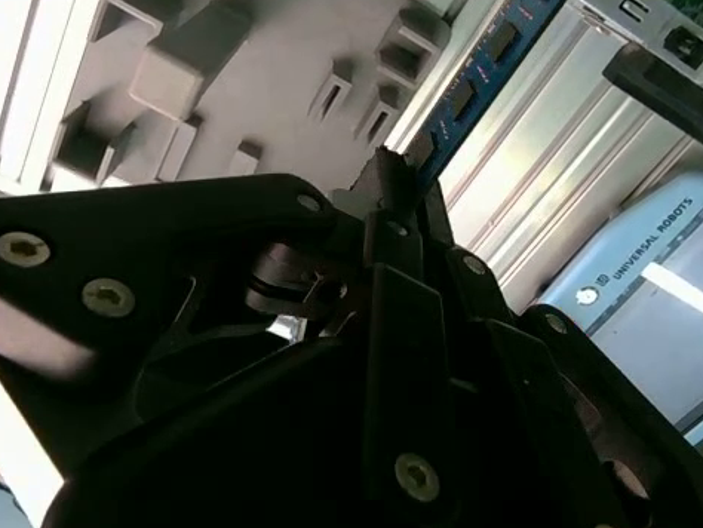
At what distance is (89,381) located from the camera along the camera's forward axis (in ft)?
0.236

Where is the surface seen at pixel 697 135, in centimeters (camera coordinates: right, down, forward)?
(16.7, -6.2, 27.6)

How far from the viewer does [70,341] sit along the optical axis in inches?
2.72

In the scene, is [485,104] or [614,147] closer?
[485,104]

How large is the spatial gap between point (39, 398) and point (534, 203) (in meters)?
0.425

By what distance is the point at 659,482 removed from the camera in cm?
10.2

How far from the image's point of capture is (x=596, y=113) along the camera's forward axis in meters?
0.409

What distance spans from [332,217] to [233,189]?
21mm

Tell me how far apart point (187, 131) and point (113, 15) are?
0.285 feet

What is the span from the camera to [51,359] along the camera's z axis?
71 mm

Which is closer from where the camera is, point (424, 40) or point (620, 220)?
point (424, 40)

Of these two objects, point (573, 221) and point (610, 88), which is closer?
point (610, 88)

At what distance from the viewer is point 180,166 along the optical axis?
16.71 inches

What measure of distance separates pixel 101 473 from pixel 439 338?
5.3 centimetres

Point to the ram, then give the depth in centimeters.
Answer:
[494, 48], 14.5 centimeters

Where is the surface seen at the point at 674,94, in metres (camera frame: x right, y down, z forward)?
(0.145, -0.076, 0.257)

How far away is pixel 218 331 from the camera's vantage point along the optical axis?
10.7cm

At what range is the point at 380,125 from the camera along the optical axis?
15.46 inches
